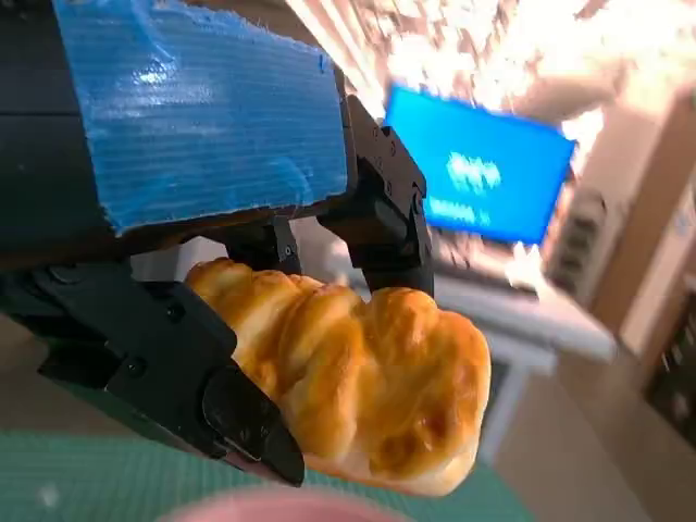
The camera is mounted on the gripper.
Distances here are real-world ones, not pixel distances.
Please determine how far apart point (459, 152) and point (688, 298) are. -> approximately 2.192 m
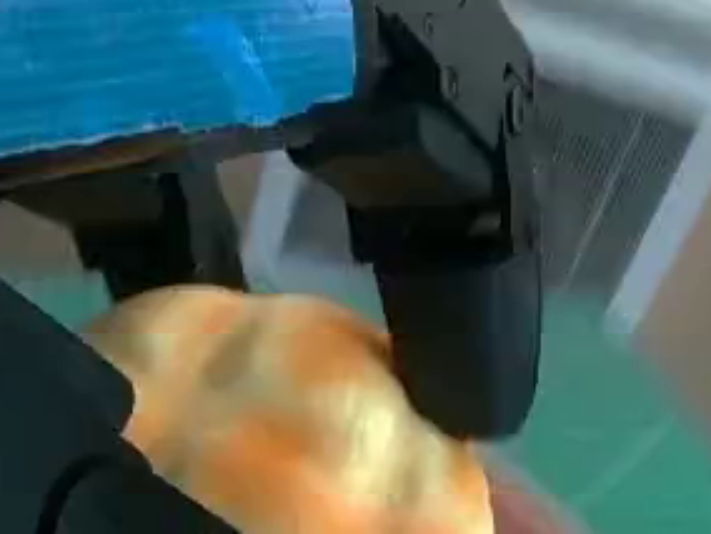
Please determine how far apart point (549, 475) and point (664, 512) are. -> approximately 0.049 m
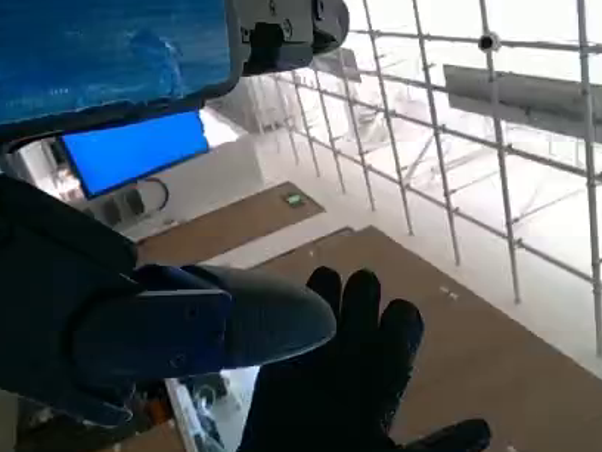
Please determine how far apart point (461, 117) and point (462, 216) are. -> approximately 0.616 m
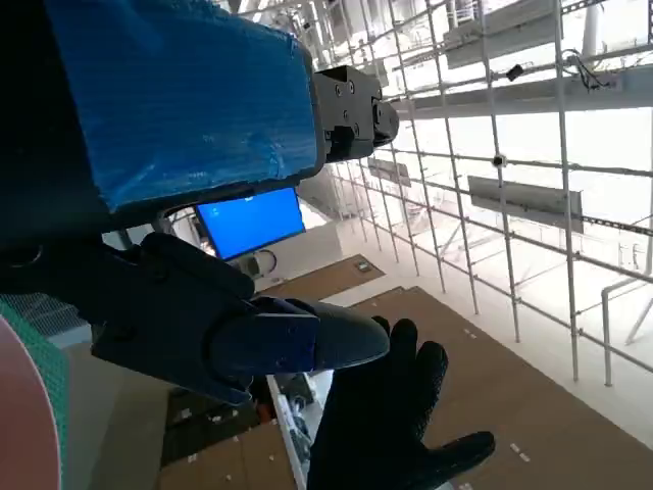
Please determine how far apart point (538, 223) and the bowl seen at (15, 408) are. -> approximately 3.256 m
